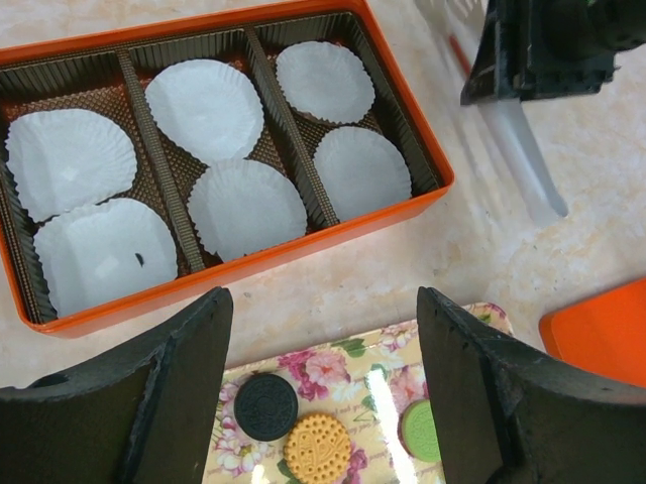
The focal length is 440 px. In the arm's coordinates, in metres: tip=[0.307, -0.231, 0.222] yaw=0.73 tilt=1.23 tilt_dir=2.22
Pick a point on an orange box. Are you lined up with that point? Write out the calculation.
Orange box: at (332, 20)
Going straight down, the gripper lands at: (263, 355)
Gap right in the image ≈ 0.044 m
Gap up in the image ≈ 0.298 m
Image right, in the arm's axes = (cos(yaw), sin(yaw)) = (cos(0.73), sin(0.73)) = (0.745, 0.667)
Image up, in the arm's axes = (-sin(yaw), cos(yaw)) = (-0.667, 0.745)
Move = gap right × image right + gap up × image up = 0.044 × (0.745, 0.667) + 0.298 × (-0.667, 0.745) = (-0.166, 0.251) m
Target = tip + move = (0.307, -0.231) + (-0.166, 0.251) = (0.141, 0.020) m
Distance to move = √((-0.166)² + 0.251²) = 0.301 m
Lined up (within 0.02 m)? 0.301 ≥ 0.02, so no
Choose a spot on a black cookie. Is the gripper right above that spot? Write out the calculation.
Black cookie: at (266, 400)
Going straight down, the gripper lands at: (263, 355)
Gap right in the image ≈ 0.003 m
Gap up in the image ≈ -0.033 m
Image right, in the arm's axes = (cos(yaw), sin(yaw)) = (cos(0.73), sin(0.73)) = (0.745, 0.667)
Image up, in the arm's axes = (-sin(yaw), cos(yaw)) = (-0.667, 0.745)
Move = gap right × image right + gap up × image up = 0.003 × (0.745, 0.667) + (-0.033) × (-0.667, 0.745) = (0.024, -0.023) m
Target = tip + move = (0.307, -0.231) + (0.024, -0.023) = (0.331, -0.254) m
Distance to move = √(0.024² + (-0.023)²) = 0.033 m
Lined up (within 0.02 m)? 0.033 ≥ 0.02, so no
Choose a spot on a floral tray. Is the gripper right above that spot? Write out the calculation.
Floral tray: at (355, 377)
Going straight down, the gripper lands at: (263, 355)
Gap right in the image ≈ 0.072 m
Gap up in the image ≈ -0.015 m
Image right, in the arm's axes = (cos(yaw), sin(yaw)) = (cos(0.73), sin(0.73)) = (0.745, 0.667)
Image up, in the arm's axes = (-sin(yaw), cos(yaw)) = (-0.667, 0.745)
Move = gap right × image right + gap up × image up = 0.072 × (0.745, 0.667) + (-0.015) × (-0.667, 0.745) = (0.064, 0.037) m
Target = tip + move = (0.307, -0.231) + (0.064, 0.037) = (0.371, -0.194) m
Distance to move = √(0.064² + 0.037²) = 0.074 m
Lined up (within 0.02 m)? 0.074 ≥ 0.02, so no
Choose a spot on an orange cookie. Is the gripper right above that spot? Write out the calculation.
Orange cookie: at (317, 449)
Going straight down, the gripper lands at: (263, 355)
Gap right in the image ≈ 0.040 m
Gap up in the image ≈ -0.066 m
Image right, in the arm's axes = (cos(yaw), sin(yaw)) = (cos(0.73), sin(0.73)) = (0.745, 0.667)
Image up, in the arm's axes = (-sin(yaw), cos(yaw)) = (-0.667, 0.745)
Move = gap right × image right + gap up × image up = 0.040 × (0.745, 0.667) + (-0.066) × (-0.667, 0.745) = (0.074, -0.022) m
Target = tip + move = (0.307, -0.231) + (0.074, -0.022) = (0.381, -0.253) m
Distance to move = √(0.074² + (-0.022)²) = 0.077 m
Lined up (within 0.02 m)? 0.077 ≥ 0.02, so no
